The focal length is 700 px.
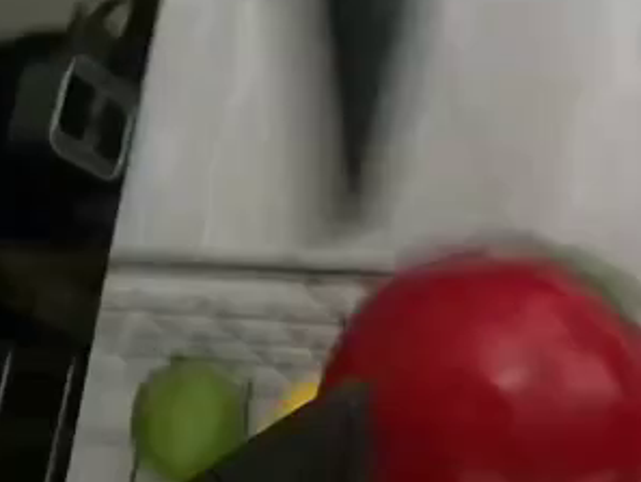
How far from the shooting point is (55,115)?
14.81 inches

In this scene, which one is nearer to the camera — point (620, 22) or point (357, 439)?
point (357, 439)

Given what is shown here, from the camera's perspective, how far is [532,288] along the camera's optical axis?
11.6cm

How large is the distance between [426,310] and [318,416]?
3.5cm

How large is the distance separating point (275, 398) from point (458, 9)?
20.5cm

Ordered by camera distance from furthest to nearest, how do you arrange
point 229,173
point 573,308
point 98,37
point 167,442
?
point 98,37 → point 229,173 → point 167,442 → point 573,308

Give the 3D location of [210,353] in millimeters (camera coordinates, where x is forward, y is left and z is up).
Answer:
(337, 49, -52)

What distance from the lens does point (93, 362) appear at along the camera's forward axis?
1.178 feet

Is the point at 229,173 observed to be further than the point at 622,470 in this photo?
Yes

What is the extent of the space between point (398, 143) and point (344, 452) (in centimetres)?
25.9

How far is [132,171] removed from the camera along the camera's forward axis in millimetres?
385

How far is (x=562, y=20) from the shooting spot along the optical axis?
0.322 meters

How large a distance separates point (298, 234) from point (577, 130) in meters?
0.137

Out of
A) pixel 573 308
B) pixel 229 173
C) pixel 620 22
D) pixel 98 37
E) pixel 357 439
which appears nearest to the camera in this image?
pixel 357 439

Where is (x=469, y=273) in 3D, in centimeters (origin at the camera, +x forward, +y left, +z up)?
(12.1, -2.6, -0.6)

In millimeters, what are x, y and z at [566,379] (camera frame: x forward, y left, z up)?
(106, -39, -22)

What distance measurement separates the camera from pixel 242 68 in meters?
0.380

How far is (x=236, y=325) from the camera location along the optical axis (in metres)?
0.336

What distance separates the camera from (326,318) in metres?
0.320

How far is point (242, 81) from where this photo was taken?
0.378 meters

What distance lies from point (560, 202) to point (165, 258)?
0.191 m

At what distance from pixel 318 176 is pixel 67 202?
127 mm
